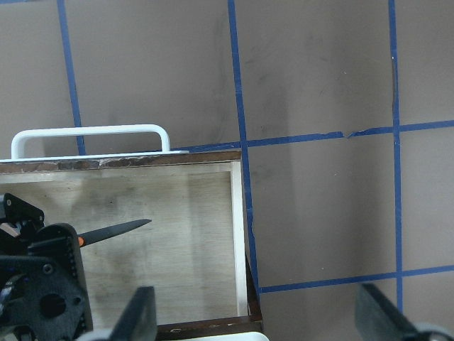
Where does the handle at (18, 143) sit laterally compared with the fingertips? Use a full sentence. Compared with the fingertips, the handle at (18, 143) sits off to the side by 23.6 centimeters left.
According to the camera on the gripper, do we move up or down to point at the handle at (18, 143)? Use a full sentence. In the gripper's camera frame, the direction toward the handle at (18, 143) is up.
